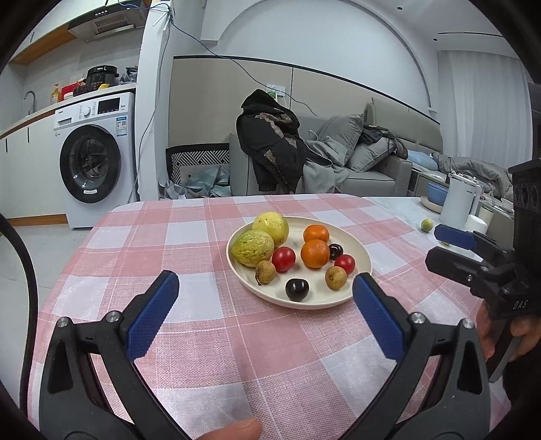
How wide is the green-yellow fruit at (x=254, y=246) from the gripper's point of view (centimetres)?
5.1 cm
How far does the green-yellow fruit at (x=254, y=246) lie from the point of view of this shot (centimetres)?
25.1 cm
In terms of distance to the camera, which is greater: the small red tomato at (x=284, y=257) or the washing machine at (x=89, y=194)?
The washing machine
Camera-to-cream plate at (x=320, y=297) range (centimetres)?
22.6 cm
